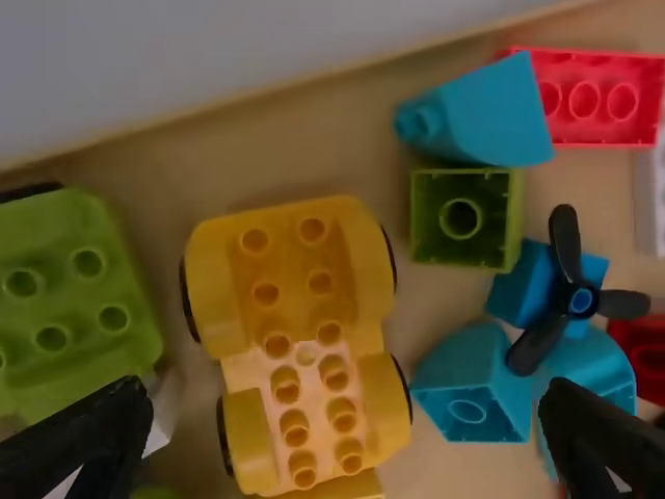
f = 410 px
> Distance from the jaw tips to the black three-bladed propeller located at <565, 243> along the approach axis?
5.6 cm.
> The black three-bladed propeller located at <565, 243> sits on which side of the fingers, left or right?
Right.
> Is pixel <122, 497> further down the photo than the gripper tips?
Yes.
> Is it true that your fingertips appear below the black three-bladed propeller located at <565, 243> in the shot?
Yes.
